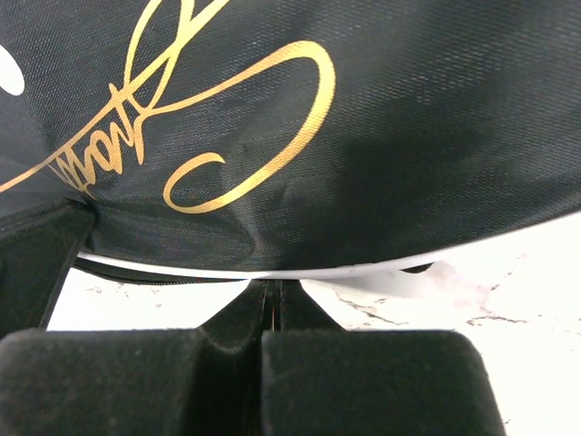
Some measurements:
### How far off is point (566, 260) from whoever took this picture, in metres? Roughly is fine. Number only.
0.10

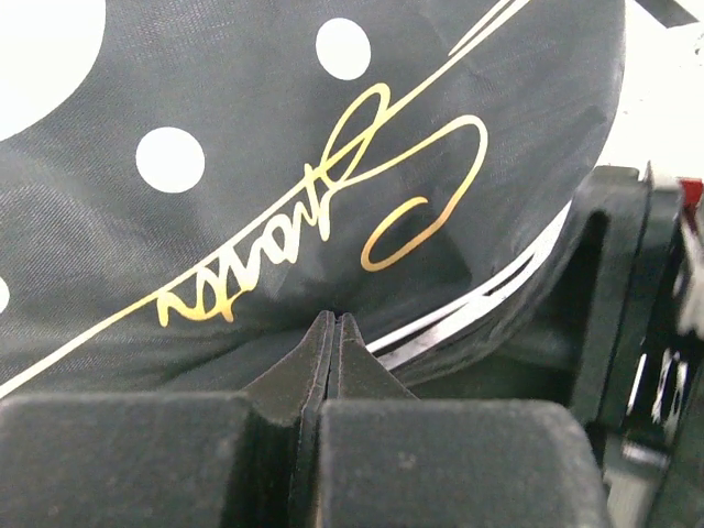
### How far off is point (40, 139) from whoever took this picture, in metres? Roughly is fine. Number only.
0.12

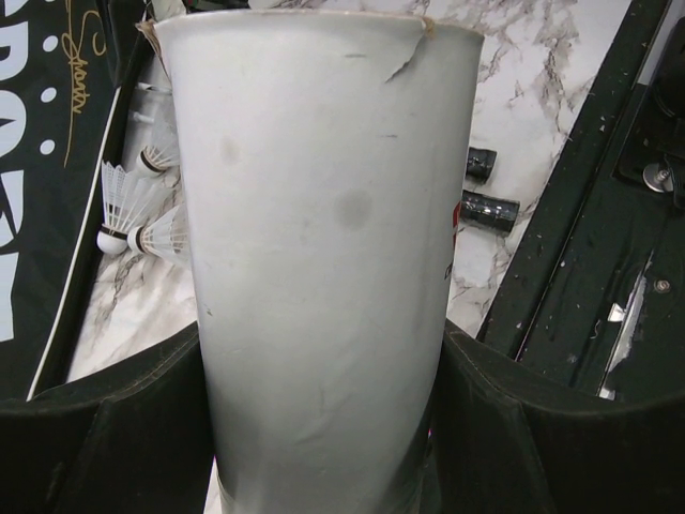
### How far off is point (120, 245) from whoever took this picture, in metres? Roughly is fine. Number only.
0.38

